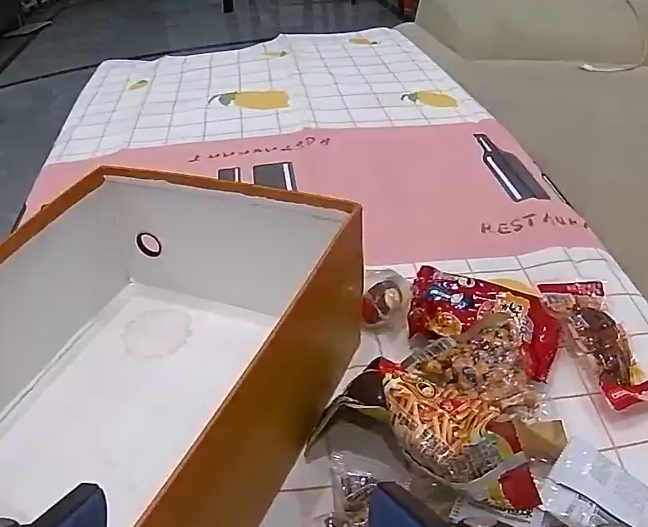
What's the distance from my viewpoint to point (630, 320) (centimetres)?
46.9 cm
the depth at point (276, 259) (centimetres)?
44.3 cm
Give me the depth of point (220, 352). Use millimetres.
447 mm
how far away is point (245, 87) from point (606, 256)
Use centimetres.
59.0 cm
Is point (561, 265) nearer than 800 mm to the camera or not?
yes
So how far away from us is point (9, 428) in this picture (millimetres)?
383 mm
